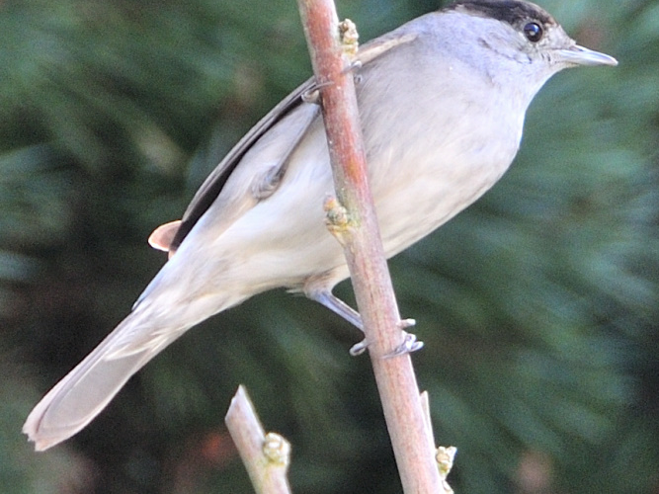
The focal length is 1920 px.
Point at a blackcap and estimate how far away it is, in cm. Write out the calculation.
Location: (285, 183)
Edge pixels: (23, 430), (551, 20)
Apparent size = √((551 - 23)² + (430 - 20)²) = 668 px
Actual size ≈ 12.3 cm
Depth = focal length × actual size / apparent size = 1920 × 12.3 / 668 = 35.4 cm
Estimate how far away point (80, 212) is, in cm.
37.2
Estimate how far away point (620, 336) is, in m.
0.420
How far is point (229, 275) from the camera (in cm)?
35.4
